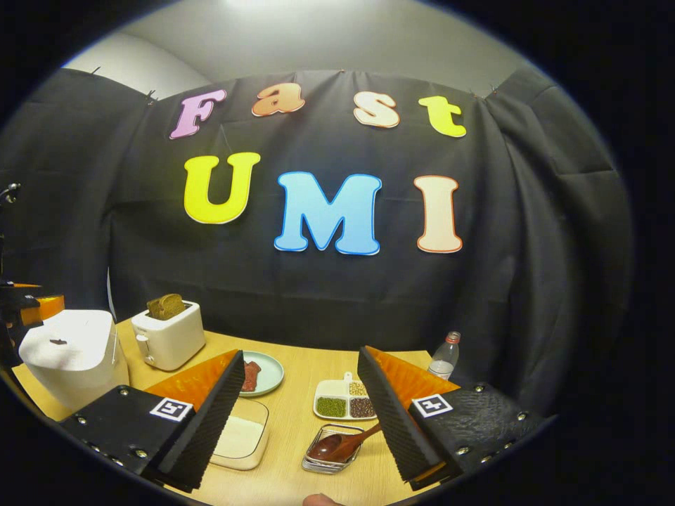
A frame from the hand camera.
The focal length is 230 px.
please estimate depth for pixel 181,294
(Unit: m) That's 0.739 m.
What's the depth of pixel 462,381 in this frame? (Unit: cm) That's 64.1 cm.
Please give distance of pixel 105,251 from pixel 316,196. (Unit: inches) roughly 43.9 in
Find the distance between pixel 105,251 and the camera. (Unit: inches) Roughly 26.9 in.
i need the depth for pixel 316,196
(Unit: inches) Roughly 28.9 in from the viewpoint.
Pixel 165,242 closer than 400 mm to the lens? No
